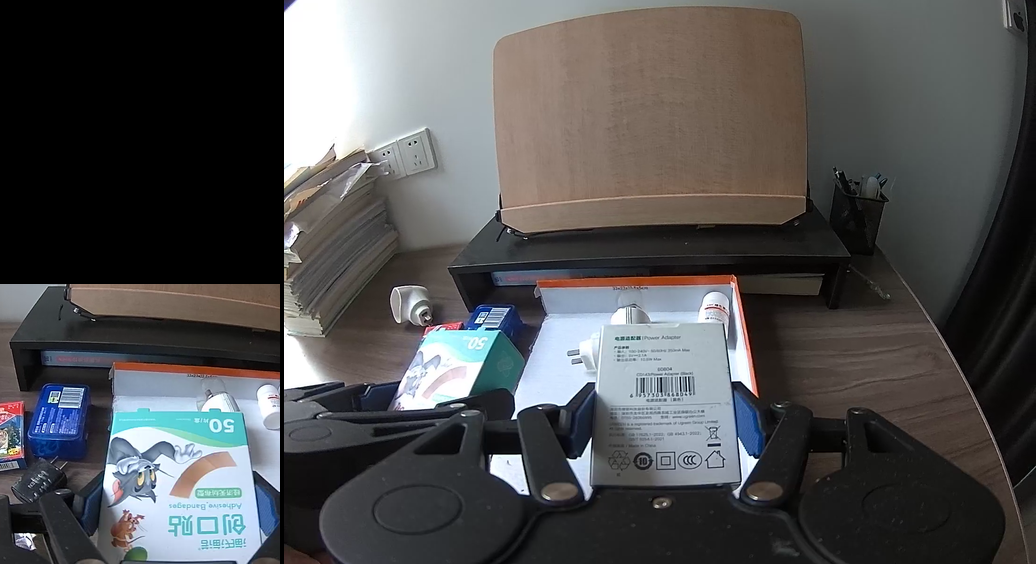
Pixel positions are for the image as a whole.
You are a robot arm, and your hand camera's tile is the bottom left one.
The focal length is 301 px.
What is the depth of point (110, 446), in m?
0.138
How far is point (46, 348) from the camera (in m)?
0.323
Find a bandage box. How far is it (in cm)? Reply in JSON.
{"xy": [176, 488], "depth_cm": 12.4}
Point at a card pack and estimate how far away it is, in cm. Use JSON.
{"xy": [0, 440], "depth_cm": 27.2}
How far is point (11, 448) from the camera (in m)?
0.267
